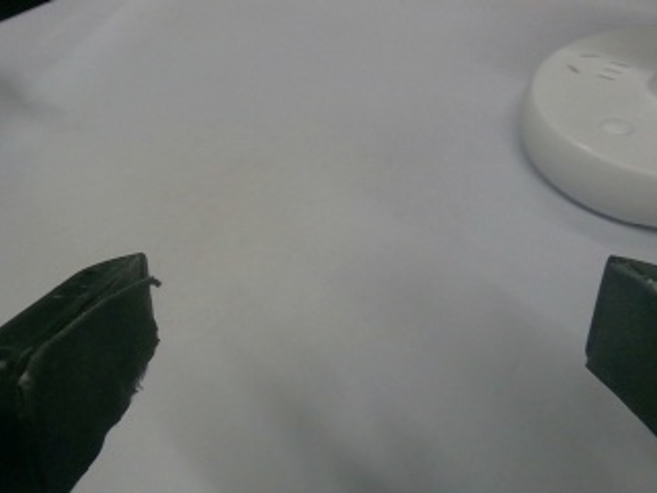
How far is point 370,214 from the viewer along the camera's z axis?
0.21 metres

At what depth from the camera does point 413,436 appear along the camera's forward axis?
14.5 cm

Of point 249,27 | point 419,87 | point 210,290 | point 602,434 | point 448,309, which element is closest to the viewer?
point 602,434

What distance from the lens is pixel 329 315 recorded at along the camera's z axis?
178 mm

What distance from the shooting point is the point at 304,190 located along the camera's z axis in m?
0.23

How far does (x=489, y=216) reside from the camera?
197 millimetres

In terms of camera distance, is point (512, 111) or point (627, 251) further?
point (512, 111)

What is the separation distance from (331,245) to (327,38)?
0.643ft

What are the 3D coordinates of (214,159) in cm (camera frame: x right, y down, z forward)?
(-6.5, -5.0, 25.4)

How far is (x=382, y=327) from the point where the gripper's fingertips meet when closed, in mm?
65

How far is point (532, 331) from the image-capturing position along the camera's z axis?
16.1cm

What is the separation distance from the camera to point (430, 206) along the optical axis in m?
0.21

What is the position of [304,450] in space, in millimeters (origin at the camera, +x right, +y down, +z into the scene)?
(-8, 68, 148)

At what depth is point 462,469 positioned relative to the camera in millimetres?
137

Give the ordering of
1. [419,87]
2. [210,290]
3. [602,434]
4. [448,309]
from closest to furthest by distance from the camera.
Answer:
[602,434], [448,309], [210,290], [419,87]

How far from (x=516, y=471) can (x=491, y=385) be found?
0.03m

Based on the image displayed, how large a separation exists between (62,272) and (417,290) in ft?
0.56

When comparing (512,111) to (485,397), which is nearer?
(485,397)

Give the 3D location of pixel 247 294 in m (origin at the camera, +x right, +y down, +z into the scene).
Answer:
(-0.035, 0.021, 0.191)

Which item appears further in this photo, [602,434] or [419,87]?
[419,87]

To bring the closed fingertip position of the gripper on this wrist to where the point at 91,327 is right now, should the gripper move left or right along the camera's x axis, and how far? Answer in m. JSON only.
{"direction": "left", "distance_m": 0.044}

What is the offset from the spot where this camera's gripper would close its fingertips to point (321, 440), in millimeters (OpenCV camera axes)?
(-10, 57, 37)

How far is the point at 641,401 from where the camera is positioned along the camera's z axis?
74mm

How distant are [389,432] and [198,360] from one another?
0.257 ft

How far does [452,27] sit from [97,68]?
0.895 ft

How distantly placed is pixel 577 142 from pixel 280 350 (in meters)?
0.14

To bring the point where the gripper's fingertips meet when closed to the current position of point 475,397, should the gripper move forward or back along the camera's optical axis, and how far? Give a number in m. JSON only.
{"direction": "forward", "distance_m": 0.038}
